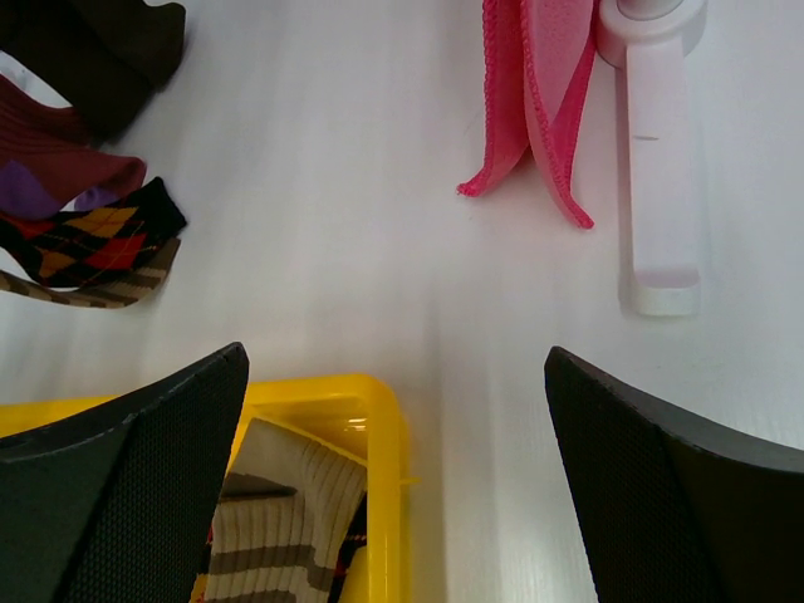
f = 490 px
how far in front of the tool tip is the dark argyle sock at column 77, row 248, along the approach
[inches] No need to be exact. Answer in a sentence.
Depth-wise, along the approach, the dark argyle sock at column 77, row 248 lies in front of the fingers by 7 in.

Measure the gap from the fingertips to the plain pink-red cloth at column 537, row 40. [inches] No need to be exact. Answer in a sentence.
From the fingertips, the distance to the plain pink-red cloth at column 537, row 40 comes to 5 in.

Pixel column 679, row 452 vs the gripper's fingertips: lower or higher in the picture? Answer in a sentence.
In the picture, pixel column 679, row 452 appears lower than the gripper's fingertips.

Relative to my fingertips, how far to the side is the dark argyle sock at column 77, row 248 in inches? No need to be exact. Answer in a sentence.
The left/right displacement of the dark argyle sock at column 77, row 248 relative to the tool tip is 10 in to the left.

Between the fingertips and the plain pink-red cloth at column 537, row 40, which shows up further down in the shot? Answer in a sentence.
In the shot, the fingertips appear further down.

